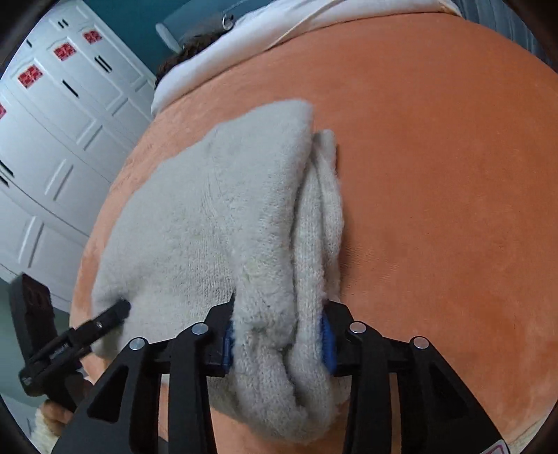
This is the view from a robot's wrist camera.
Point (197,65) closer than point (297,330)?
no
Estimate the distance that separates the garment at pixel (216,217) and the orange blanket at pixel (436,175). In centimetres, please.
16.7 centimetres
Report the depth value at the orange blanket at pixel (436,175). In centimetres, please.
13.3 centimetres
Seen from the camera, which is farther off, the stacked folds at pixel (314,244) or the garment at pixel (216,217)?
the garment
